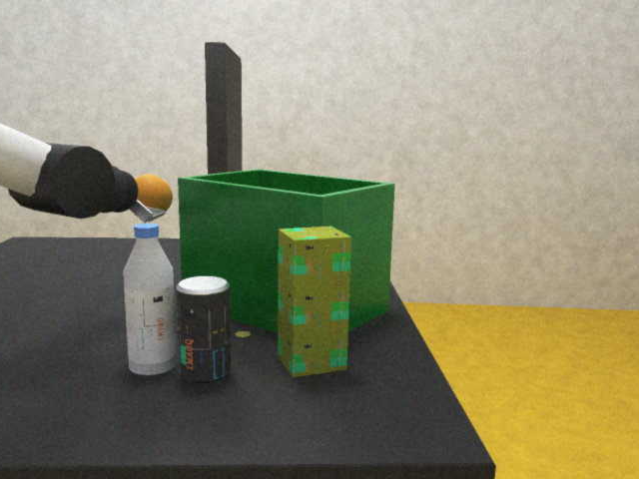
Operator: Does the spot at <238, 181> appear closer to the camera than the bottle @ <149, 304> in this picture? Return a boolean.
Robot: False
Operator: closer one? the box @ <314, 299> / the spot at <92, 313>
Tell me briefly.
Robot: That would be the box @ <314, 299>.
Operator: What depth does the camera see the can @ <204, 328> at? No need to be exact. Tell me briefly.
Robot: Depth: 698 mm.
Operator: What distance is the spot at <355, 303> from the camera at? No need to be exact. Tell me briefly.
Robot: That's 899 mm.
